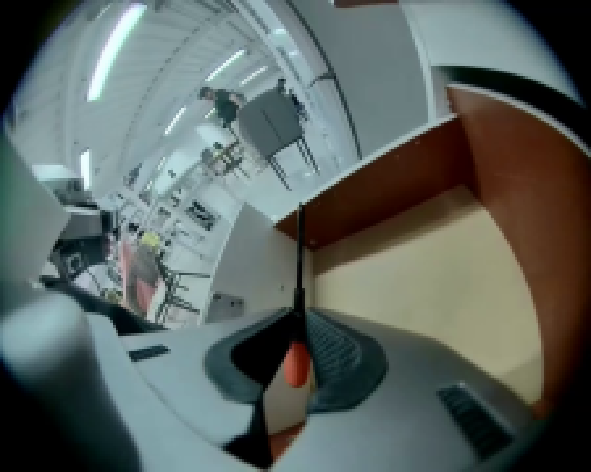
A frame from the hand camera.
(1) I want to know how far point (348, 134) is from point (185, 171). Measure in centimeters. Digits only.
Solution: 147
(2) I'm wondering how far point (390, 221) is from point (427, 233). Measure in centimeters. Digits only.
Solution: 6
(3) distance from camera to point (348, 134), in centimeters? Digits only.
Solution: 39
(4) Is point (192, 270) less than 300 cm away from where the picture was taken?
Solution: Yes
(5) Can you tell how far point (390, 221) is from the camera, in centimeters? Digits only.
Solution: 19
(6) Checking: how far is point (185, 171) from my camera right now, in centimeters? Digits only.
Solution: 106
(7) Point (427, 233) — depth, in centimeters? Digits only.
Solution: 14
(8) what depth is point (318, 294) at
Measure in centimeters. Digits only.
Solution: 21
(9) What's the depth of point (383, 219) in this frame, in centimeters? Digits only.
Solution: 19
